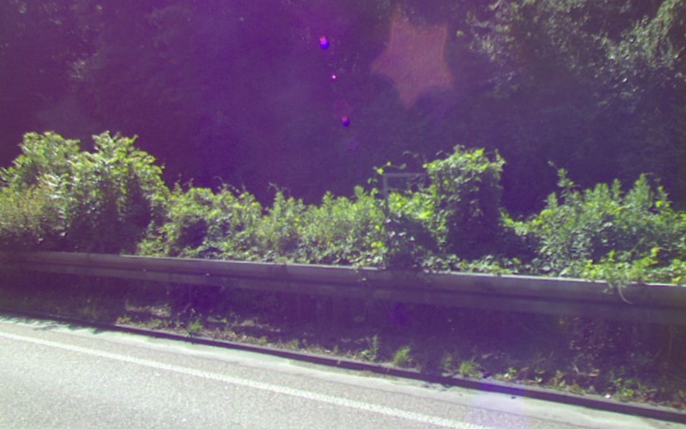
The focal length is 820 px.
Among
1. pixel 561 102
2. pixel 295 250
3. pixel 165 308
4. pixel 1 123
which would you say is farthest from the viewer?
pixel 1 123

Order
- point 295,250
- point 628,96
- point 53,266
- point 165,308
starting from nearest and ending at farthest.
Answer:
point 295,250
point 165,308
point 53,266
point 628,96

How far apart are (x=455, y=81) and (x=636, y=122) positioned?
7.80 metres

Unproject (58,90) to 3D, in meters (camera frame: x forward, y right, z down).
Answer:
(50.53, -17.41, -7.37)

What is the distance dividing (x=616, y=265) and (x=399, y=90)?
72.2ft

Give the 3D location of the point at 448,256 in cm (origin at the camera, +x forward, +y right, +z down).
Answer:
(792, 102, 40)

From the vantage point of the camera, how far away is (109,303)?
1137cm

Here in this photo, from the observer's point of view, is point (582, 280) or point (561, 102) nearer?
point (582, 280)

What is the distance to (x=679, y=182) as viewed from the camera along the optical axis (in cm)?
2282

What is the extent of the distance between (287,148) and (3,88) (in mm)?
27743

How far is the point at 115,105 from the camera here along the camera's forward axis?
121 ft

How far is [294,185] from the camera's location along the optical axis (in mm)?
32533

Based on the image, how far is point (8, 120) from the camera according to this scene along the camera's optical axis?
50.6 m

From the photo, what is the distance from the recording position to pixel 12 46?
4992cm

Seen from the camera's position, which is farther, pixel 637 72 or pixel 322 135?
pixel 322 135

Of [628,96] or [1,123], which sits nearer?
[628,96]

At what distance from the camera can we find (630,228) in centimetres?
773

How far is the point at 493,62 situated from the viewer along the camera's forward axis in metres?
26.8

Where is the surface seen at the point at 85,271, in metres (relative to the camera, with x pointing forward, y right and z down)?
(11.68, -3.62, 0.77)

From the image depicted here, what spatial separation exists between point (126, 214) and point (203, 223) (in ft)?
5.79

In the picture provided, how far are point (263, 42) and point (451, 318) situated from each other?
28404 millimetres

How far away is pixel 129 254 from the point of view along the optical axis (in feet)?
38.2

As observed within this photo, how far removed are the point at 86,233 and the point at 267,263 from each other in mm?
4191
